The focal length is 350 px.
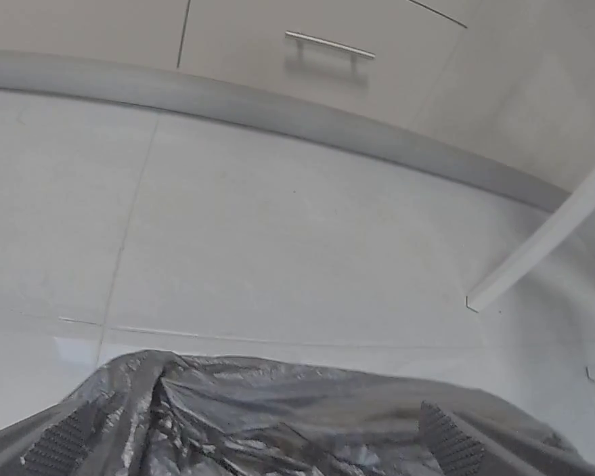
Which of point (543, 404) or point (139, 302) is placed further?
point (543, 404)

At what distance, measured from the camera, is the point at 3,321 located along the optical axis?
0.282 m

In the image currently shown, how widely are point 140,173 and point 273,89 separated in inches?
10.71

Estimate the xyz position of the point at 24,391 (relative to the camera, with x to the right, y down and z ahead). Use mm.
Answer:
(-253, 148, 251)

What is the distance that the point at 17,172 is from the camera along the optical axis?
40.9 centimetres

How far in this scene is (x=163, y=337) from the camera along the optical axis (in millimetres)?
350

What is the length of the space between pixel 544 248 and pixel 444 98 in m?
0.345

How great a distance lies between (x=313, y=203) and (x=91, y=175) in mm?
361

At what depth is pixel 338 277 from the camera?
501 mm

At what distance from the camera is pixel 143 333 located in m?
0.342

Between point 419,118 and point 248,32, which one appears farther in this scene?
point 419,118

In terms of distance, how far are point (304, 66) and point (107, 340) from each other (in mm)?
510

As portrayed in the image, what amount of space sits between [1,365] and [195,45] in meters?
0.519

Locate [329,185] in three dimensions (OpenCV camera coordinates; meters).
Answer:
(0.061, -0.097, 0.650)

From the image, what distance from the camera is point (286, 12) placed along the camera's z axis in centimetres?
48.6

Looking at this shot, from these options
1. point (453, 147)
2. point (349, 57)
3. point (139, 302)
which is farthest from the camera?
point (453, 147)

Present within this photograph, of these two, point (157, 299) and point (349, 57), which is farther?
point (349, 57)

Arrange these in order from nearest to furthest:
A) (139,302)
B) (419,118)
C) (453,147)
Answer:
(139,302)
(419,118)
(453,147)

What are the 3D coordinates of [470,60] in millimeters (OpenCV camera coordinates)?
(325, -321, 579)

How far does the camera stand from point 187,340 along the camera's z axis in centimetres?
35.8

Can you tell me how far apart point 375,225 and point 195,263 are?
1.083 feet

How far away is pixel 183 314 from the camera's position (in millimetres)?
376

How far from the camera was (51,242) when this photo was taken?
1.199 ft
